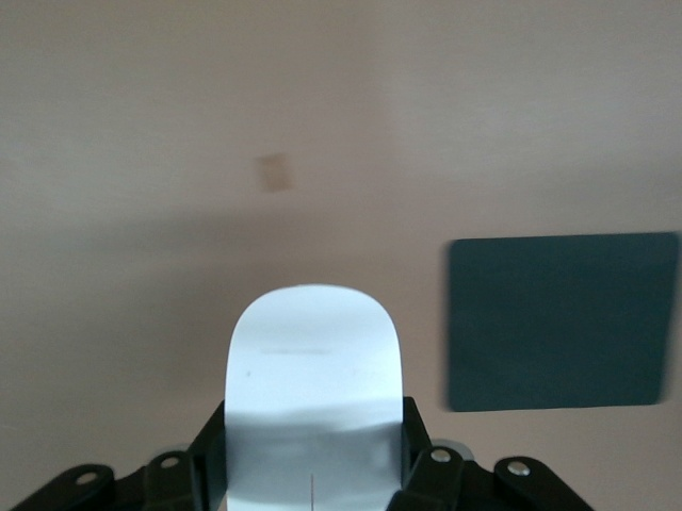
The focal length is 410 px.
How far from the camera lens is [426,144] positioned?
33.4cm

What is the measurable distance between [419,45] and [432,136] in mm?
69

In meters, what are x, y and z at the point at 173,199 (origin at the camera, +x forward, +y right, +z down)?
(0.342, -0.142, -0.050)

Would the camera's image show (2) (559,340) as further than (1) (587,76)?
Yes

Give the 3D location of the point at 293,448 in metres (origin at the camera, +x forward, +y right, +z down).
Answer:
(0.133, -0.016, 0.061)

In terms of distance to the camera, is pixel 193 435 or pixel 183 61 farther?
pixel 193 435

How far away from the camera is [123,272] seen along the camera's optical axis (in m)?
0.355

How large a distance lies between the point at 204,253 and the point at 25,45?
0.206 metres

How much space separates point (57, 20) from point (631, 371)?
0.566 meters

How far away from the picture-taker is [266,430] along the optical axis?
0.134 m

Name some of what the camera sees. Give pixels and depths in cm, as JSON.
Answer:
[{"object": "mouse", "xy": [315, 373], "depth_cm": 13.8}]

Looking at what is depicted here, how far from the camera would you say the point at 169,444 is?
0.393 metres

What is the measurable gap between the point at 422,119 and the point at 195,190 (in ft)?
0.634

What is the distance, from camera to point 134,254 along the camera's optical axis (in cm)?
35.2

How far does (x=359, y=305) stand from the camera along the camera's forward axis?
146 mm

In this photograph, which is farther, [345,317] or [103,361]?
[103,361]

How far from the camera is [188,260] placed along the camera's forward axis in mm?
353

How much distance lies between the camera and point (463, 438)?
39.3 centimetres
